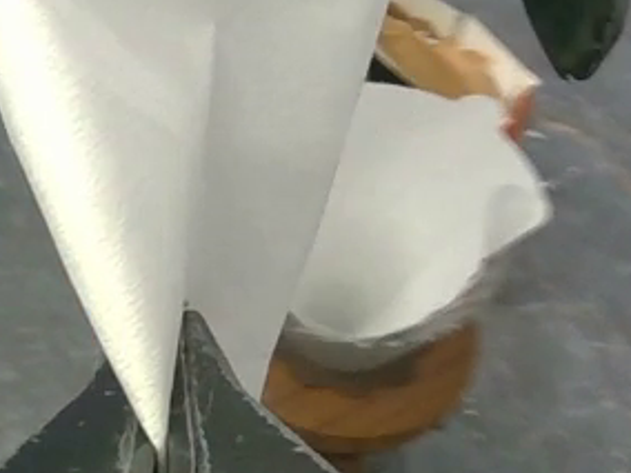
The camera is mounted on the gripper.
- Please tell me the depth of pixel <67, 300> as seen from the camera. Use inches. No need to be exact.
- Pixel <67, 300> sits about 21 inches away.
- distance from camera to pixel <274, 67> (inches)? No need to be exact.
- About 5 inches.
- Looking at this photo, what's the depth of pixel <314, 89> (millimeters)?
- That's 132 millimeters.
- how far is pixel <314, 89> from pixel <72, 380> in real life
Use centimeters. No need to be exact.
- Looks like 41 centimeters.
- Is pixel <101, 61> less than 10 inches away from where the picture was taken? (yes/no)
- yes
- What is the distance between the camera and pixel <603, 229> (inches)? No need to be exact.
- Maybe 24 inches.
